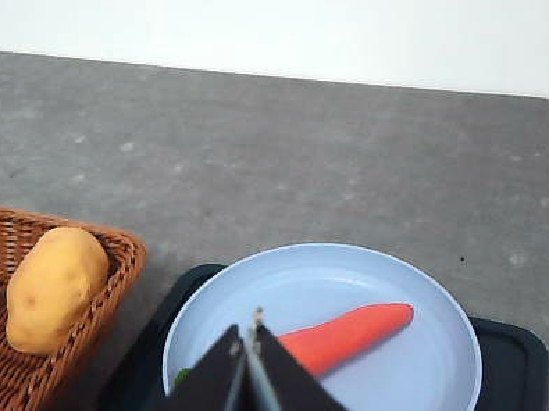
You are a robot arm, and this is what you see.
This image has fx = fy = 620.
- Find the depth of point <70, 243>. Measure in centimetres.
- The depth is 42.7 centimetres.
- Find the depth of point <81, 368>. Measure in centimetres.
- The depth is 41.7 centimetres.
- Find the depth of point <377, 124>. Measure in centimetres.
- The depth is 69.3 centimetres.
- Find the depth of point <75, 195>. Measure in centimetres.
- The depth is 62.4 centimetres.
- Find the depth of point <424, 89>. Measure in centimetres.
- The depth is 75.0 centimetres.
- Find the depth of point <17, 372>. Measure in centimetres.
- The depth is 42.9 centimetres.
